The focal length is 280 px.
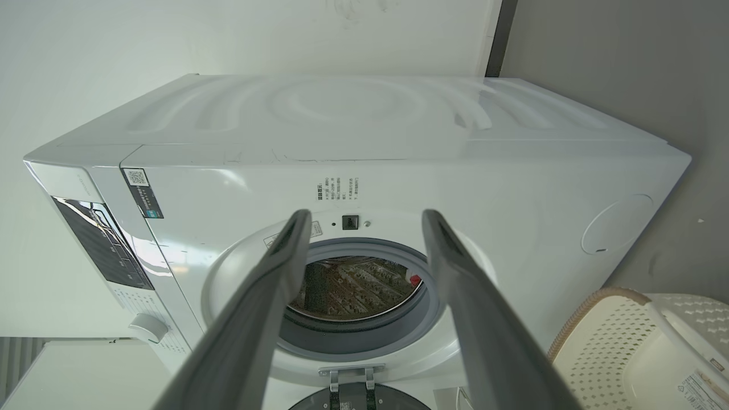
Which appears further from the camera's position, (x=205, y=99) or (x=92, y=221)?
(x=205, y=99)

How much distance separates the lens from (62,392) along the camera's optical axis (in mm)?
1190

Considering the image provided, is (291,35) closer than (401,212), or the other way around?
(401,212)

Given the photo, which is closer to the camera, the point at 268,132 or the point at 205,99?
the point at 268,132

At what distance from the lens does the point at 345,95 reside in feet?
1.760

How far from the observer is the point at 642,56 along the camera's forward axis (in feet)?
1.399

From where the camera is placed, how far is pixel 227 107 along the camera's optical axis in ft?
1.483

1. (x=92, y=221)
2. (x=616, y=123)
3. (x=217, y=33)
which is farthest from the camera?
(x=217, y=33)

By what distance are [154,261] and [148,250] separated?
1.9cm

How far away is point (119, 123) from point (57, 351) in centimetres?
184.9

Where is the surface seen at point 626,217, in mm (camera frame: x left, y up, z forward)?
(-381, -23, 393)

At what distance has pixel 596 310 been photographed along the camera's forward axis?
0.385 meters

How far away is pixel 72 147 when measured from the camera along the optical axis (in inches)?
12.28

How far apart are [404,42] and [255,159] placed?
67.5 centimetres

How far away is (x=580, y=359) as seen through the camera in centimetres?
45.5

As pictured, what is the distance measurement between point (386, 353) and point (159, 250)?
45.8cm

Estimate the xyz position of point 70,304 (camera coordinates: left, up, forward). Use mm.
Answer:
(1375, -485, 1259)

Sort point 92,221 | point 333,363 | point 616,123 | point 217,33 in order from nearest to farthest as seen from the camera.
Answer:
1. point 92,221
2. point 616,123
3. point 333,363
4. point 217,33

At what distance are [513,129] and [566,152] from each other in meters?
0.080

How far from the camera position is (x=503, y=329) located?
6.3 cm

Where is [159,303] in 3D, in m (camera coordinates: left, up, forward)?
(0.301, -0.152, 0.410)

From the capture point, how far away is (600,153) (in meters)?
0.343

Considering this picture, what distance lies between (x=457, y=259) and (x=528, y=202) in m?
0.330
